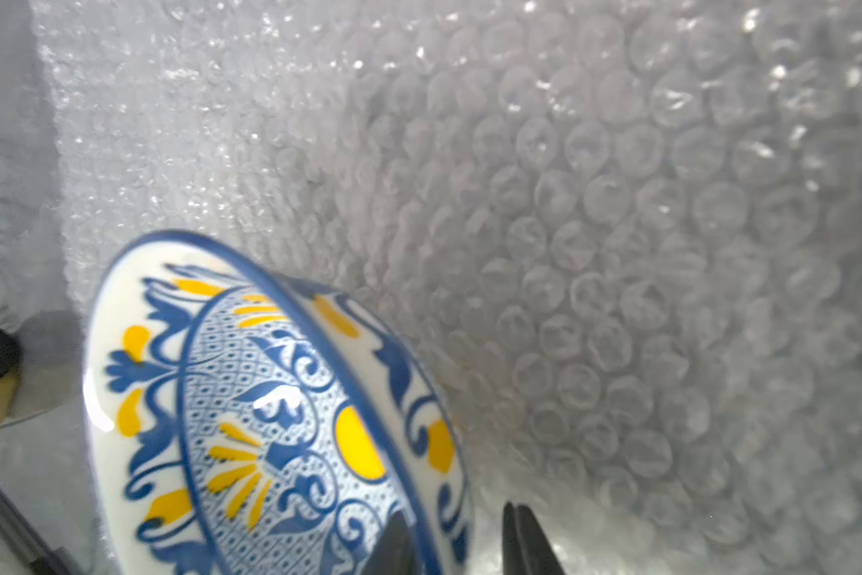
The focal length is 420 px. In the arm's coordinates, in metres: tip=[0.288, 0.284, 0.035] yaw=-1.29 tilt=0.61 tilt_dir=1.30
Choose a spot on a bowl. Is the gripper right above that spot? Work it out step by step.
Bowl: pixel (268, 428)
Spot straight below the gripper: (508, 473)
Offset right in the picture ≈ -0.073 m
Offset up in the picture ≈ 0.002 m
Picture right, in the arm's axes = (cos(yaw), sin(yaw)) = (cos(-1.29), sin(-1.29)) = (0.277, -0.961)
Picture up, in the arm's axes = (-sin(yaw), cos(yaw)) = (0.961, 0.277)
Move = offset right * picture right + offset up * picture up = -0.073 * (0.277, -0.961) + 0.002 * (0.961, 0.277) = (-0.018, 0.071) m
New position = tip + move = (0.288, 0.284) + (-0.018, 0.071) = (0.270, 0.355) m
Distance to move = sqrt((-0.018)^2 + 0.071^2) = 0.073 m
Lined up (within 0.02 m)? 0.073 >= 0.02, so no
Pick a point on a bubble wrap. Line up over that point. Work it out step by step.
Bubble wrap: pixel (677, 157)
Spot straight below the gripper: (508, 473)
Offset right in the picture ≈ 0.035 m
Offset up in the picture ≈ 0.076 m
Picture right, in the arm's axes = (cos(yaw), sin(yaw)) = (cos(-1.29), sin(-1.29)) = (0.277, -0.961)
Picture up, in the arm's axes = (-sin(yaw), cos(yaw)) = (0.961, 0.277)
Move = offset right * picture right + offset up * picture up = 0.035 * (0.277, -0.961) + 0.076 * (0.961, 0.277) = (0.083, -0.013) m
New position = tip + move = (0.288, 0.284) + (0.083, -0.013) = (0.371, 0.271) m
Distance to move = sqrt(0.083^2 + (-0.013)^2) = 0.084 m
Lined up before moving (within 0.02 m)? 0.084 >= 0.02, so no
